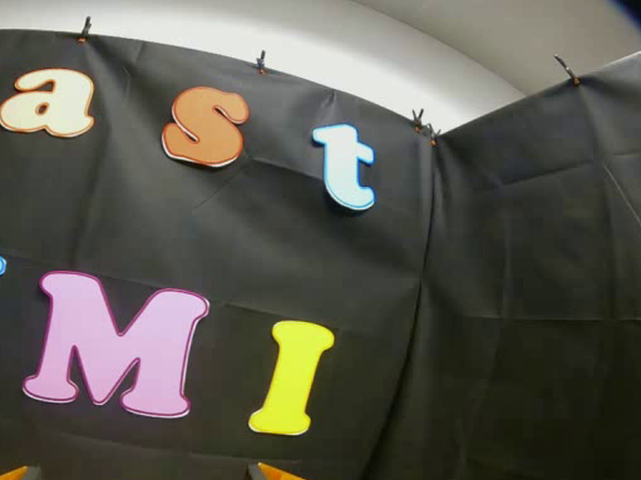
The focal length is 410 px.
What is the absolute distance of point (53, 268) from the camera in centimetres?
65.7

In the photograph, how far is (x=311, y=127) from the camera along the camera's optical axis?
1039 millimetres

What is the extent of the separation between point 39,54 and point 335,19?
1041 mm

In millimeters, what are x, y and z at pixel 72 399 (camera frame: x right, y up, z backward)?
(-451, -345, -611)

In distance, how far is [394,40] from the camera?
146.8cm

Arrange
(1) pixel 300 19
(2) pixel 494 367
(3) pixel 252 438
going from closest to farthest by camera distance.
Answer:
(3) pixel 252 438 → (2) pixel 494 367 → (1) pixel 300 19

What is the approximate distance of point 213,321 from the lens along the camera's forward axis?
2.573ft

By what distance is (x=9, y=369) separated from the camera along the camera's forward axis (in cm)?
56.7

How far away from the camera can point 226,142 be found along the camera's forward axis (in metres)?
0.905

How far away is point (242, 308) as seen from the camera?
0.820 meters

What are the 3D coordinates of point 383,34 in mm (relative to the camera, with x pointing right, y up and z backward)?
(347, 928, -1449)

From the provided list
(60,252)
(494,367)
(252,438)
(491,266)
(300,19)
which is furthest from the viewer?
(300,19)

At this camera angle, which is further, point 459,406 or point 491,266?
point 491,266

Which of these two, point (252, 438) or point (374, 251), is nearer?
point (252, 438)

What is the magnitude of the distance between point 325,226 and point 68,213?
0.567 m

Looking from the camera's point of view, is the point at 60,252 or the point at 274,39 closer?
the point at 60,252

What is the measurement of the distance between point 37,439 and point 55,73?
0.952 metres

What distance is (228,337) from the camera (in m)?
0.792

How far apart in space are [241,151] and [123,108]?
11.31 inches

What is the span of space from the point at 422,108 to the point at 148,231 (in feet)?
3.528

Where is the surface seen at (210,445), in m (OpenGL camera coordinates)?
(-0.197, -0.480, -0.720)

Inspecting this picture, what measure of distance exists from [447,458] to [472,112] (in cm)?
137.9

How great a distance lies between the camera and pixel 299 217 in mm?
940
